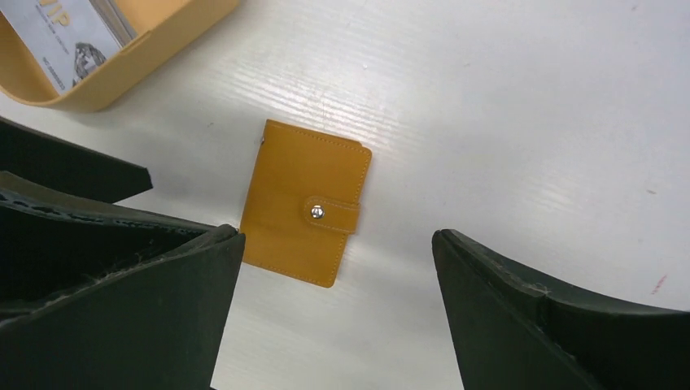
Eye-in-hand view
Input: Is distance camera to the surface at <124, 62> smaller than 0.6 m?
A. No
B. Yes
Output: B
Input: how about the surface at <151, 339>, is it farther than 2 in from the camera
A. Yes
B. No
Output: A
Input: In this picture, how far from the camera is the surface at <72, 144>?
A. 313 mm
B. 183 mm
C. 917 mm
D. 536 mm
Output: B
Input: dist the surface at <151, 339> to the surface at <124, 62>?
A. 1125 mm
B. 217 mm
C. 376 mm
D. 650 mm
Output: B
